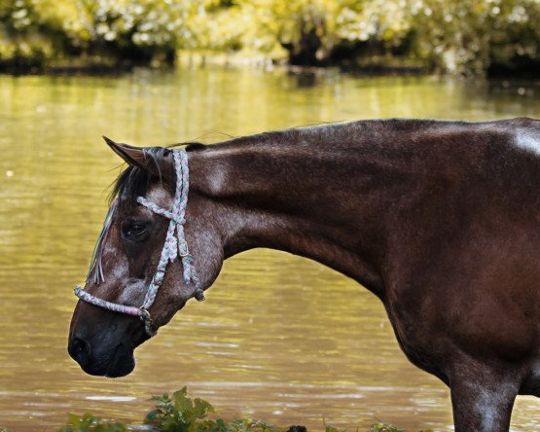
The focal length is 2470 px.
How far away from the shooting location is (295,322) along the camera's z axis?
15.8 meters

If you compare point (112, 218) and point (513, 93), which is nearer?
point (112, 218)

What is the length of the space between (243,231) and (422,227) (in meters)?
0.62

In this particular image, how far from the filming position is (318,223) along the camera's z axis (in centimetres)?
793

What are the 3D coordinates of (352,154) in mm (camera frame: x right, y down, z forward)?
(263, -196, 7849)

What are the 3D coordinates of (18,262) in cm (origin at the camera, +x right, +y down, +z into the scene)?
(-189, 35, 1866)

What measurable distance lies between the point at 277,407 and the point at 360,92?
143 ft

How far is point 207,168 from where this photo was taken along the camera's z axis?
7.75 metres

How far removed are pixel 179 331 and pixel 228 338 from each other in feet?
1.54

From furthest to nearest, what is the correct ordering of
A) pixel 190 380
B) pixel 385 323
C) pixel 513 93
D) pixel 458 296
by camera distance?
pixel 513 93, pixel 385 323, pixel 190 380, pixel 458 296

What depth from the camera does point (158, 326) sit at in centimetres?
781

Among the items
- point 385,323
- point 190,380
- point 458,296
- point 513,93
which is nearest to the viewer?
point 458,296

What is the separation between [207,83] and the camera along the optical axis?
196 ft

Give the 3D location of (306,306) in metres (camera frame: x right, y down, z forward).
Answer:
(0.24, 0.62, 16.76)

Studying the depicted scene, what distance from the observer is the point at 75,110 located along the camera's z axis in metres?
42.5

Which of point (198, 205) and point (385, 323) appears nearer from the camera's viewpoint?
point (198, 205)

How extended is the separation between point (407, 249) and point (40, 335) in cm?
721

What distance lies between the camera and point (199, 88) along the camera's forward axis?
2195 inches

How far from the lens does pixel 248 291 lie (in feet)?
57.2

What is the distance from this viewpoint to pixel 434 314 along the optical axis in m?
7.44

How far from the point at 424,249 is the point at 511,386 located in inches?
19.5

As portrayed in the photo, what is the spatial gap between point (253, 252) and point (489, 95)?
3732 cm

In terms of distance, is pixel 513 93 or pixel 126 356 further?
pixel 513 93
